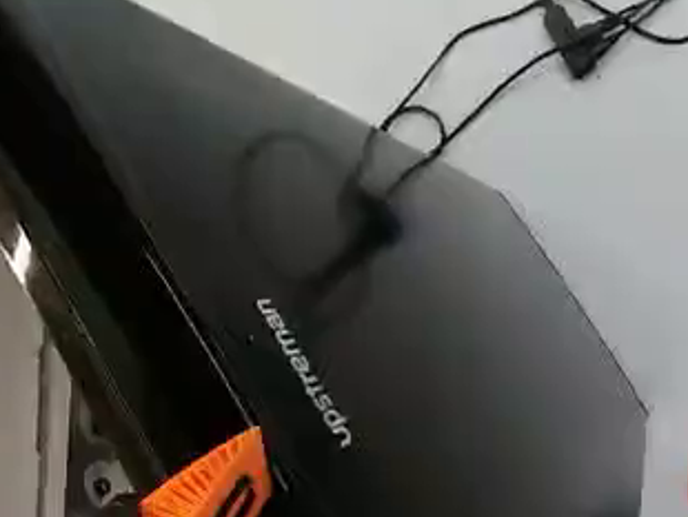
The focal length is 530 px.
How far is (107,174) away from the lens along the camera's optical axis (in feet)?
0.770

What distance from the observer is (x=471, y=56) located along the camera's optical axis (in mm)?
971

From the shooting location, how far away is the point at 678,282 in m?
0.757

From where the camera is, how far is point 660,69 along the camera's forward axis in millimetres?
795

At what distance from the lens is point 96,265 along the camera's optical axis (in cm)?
22.6

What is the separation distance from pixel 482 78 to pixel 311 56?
364 mm

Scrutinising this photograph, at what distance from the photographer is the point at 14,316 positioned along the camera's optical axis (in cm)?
39.4

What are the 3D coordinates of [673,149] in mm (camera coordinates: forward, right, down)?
(776, 517, -180)

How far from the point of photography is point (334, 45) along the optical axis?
1.127m

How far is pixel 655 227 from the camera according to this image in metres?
0.783

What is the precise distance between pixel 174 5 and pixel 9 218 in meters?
1.252

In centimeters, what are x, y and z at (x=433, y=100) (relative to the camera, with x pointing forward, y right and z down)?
(100.9, 16.8, -28.7)

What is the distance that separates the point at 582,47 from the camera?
0.854 meters

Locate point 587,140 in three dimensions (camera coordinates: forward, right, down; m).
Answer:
(0.853, 0.402, -0.201)
